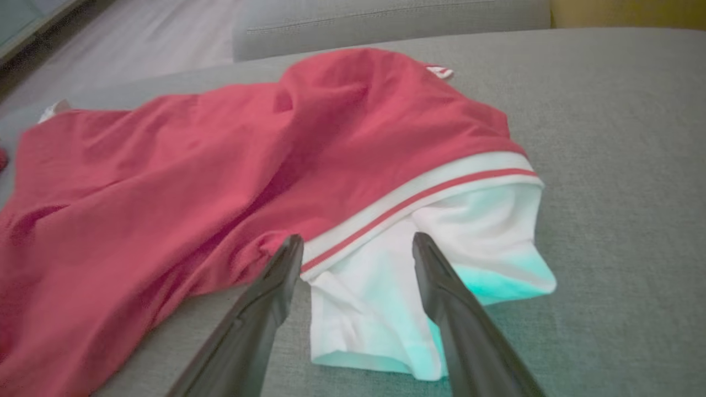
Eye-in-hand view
1. From where the camera sits, does the point at (653, 172) lie nearer than the point at (591, 271)? Reply YES or NO.
NO
2. Can you estimate how far the point at (127, 153) is from the garment at pixel (496, 275)?
I get 27.8 centimetres.
3. How far off is the point at (127, 153) from whoever took this picture?
Its depth is about 21.7 centimetres.
4. How far into the scene is the garment at pixel (496, 275), counting from the camera?
About 11.9 centimetres from the camera.
5. Quick one: depth of the point at (93, 343)?
Roughly 13.3 centimetres.
6. So how far is the point at (93, 343) from the point at (84, 18)?
Roughly 293.2 centimetres in a straight line.
7. Depth comparison between the point at (169, 43) and the point at (84, 18): which is farther?
The point at (84, 18) sits farther back.
